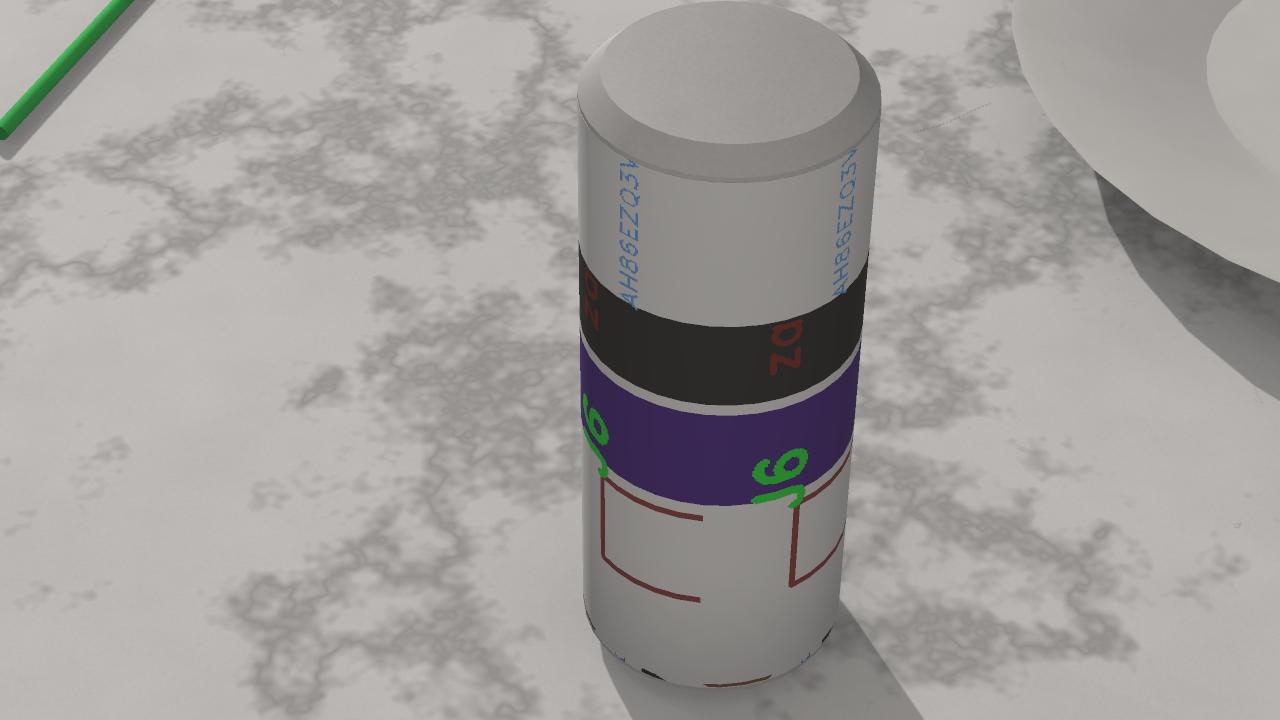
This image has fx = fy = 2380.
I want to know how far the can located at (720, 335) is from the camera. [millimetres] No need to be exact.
about 416 mm
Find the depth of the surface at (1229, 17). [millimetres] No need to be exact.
about 670 mm
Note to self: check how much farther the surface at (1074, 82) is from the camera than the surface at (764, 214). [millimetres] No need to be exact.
about 223 mm
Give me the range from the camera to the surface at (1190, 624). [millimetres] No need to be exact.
about 496 mm
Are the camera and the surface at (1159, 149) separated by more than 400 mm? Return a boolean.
true
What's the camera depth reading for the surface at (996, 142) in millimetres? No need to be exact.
about 630 mm
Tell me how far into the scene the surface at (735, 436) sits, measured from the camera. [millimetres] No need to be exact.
about 432 mm
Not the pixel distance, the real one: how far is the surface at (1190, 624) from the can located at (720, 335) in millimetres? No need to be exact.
about 141 mm
